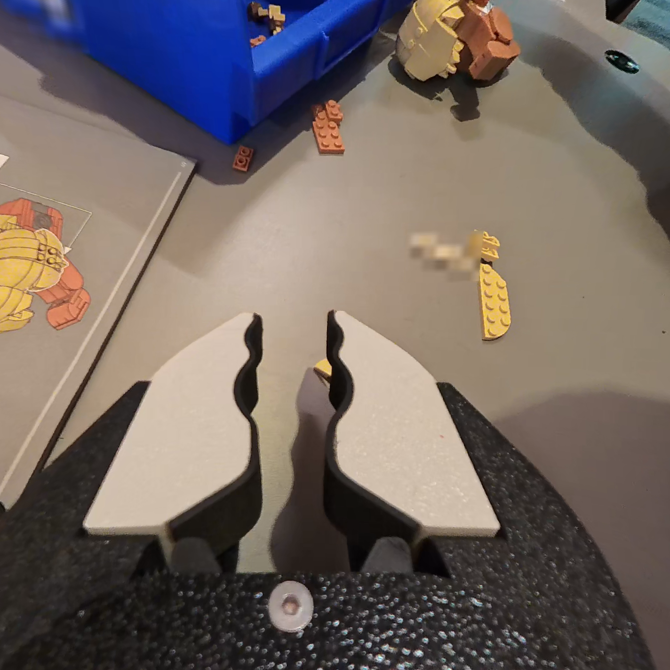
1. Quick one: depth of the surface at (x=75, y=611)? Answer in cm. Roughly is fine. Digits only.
5
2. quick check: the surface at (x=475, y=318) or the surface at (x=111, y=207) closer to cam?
surface at (x=111, y=207)
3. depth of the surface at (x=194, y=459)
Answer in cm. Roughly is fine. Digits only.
7
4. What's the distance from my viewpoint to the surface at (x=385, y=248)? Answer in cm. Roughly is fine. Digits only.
22
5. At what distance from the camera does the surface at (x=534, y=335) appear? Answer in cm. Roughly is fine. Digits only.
22
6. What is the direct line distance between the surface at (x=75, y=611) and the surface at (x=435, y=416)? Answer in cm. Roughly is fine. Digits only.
7
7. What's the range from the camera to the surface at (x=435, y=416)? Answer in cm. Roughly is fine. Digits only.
9
